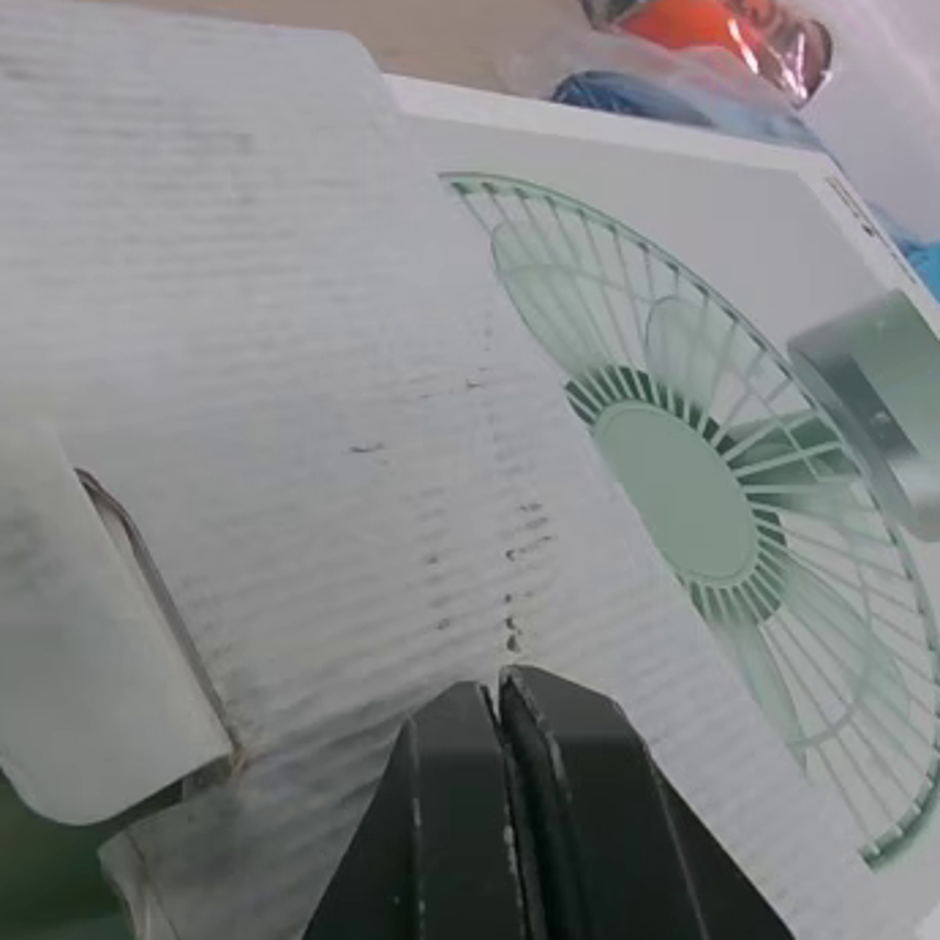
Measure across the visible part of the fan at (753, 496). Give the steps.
Physical size ≈ 10.7 cm
Edge pixels: (559, 194), (937, 781)
Apparent size = sqrt((937 - 559)^2 + (781 - 194)^2) = 698 px
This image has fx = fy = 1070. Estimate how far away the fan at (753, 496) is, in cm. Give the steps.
Distance from the camera = focal length * physical size / apparent size = 1070 * 10.7 / 698 = 16.4 cm
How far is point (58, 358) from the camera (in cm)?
10.0
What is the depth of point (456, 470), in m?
0.127
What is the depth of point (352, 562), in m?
0.111
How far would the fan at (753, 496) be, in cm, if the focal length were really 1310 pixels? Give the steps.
Distance from the camera = focal length * physical size / apparent size = 1310 * 10.7 / 698 = 20.1 cm
